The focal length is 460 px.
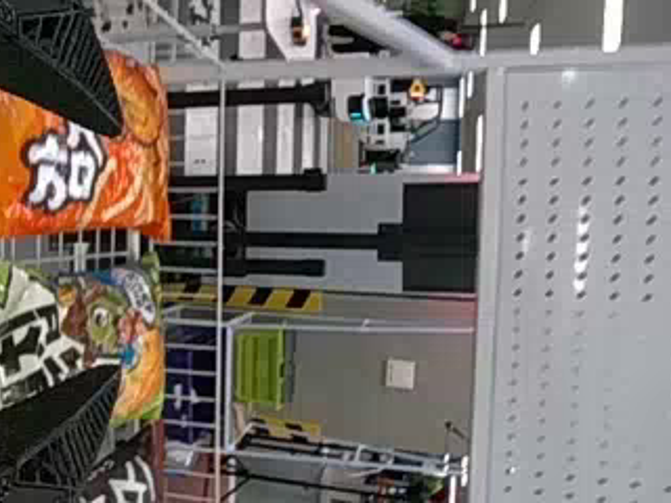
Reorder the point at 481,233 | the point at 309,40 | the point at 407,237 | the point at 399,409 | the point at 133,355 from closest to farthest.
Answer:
the point at 133,355 → the point at 481,233 → the point at 407,237 → the point at 309,40 → the point at 399,409

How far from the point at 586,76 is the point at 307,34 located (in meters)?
1.313

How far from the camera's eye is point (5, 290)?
10.10 inches

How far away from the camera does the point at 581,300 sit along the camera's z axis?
0.398 m

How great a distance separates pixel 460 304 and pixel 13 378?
77.83 inches

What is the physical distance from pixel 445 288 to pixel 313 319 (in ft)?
2.801

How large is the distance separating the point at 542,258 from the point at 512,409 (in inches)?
5.34

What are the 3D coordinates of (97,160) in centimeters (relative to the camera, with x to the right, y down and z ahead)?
(-17.2, -6.6, 31.4)

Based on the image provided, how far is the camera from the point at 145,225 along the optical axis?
0.404 metres

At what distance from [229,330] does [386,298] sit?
2.435 ft

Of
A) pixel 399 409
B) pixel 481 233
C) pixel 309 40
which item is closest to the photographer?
pixel 481 233

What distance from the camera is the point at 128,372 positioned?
34.3cm

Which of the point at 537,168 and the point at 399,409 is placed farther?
the point at 399,409

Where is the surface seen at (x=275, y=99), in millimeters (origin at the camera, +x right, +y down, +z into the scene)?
(-215, -543, 1606)

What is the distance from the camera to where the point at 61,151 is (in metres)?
0.282

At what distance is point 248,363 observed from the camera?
5.995 ft

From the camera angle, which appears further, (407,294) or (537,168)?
(407,294)

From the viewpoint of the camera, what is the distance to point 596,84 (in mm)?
389

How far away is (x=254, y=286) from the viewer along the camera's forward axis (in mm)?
2231

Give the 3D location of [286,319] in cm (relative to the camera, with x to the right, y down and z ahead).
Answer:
(-23.1, 31.4, 208.7)

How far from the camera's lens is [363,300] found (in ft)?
6.986

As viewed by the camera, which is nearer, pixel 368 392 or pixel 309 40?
pixel 309 40

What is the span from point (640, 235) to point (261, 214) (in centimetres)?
187.1
